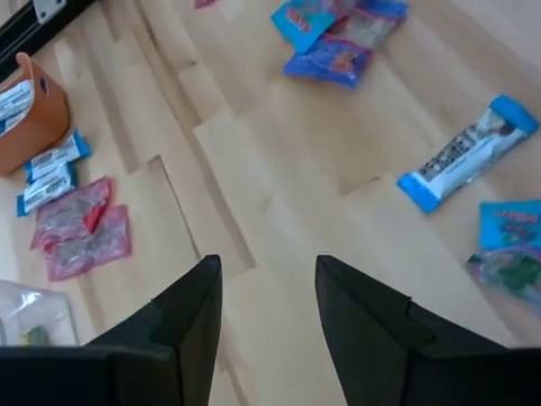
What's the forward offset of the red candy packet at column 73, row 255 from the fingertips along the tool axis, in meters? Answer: 0.246
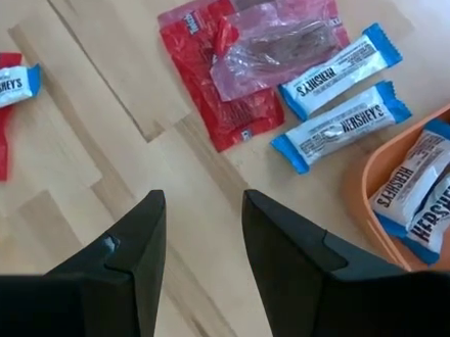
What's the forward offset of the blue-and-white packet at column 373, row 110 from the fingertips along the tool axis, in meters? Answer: 0.134
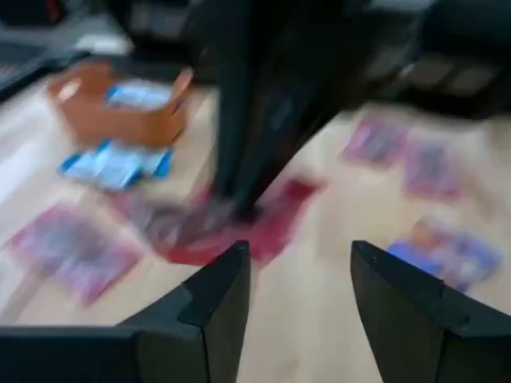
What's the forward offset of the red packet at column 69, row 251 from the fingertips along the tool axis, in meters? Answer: 0.160
